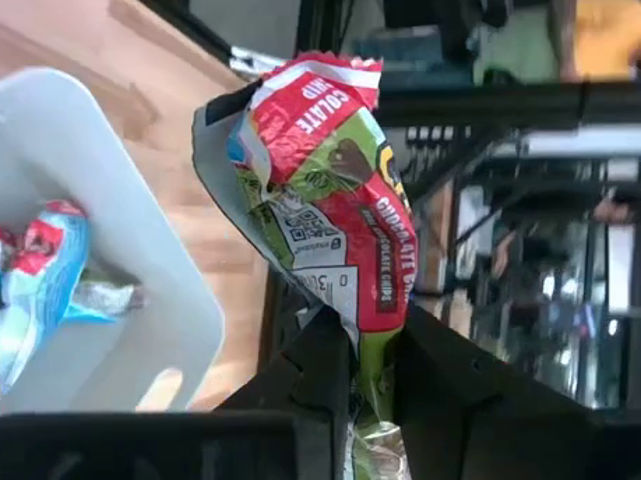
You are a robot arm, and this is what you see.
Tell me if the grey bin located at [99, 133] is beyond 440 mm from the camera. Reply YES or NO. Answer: NO
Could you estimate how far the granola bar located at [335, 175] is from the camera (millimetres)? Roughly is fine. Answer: 83
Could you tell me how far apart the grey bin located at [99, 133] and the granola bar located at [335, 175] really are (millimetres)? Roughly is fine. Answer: 173
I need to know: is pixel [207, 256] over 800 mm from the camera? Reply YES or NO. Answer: NO
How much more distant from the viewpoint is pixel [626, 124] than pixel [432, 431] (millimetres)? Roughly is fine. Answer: 310
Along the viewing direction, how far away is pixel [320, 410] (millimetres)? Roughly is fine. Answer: 57
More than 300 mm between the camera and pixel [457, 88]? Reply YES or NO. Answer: YES
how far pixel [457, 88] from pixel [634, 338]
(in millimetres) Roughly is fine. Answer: 3644
